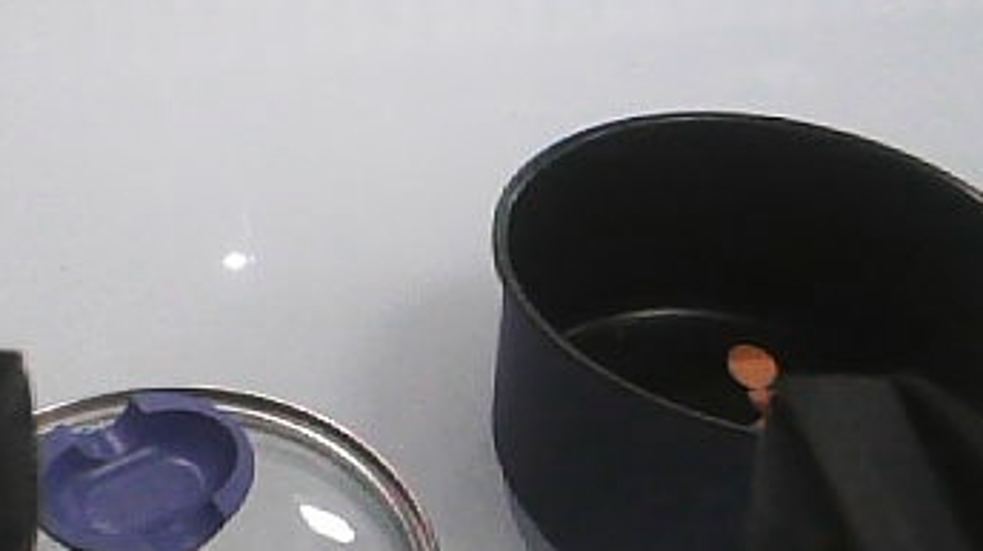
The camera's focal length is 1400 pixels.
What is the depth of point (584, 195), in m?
0.496
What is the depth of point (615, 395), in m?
0.377
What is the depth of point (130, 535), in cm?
37.3
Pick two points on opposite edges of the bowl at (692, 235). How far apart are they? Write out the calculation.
Real size ≈ 18.0 cm
Edges: (517, 504), (935, 167)
Size in pixels = √((935 - 517)² + (504 - 167)²) = 537 px
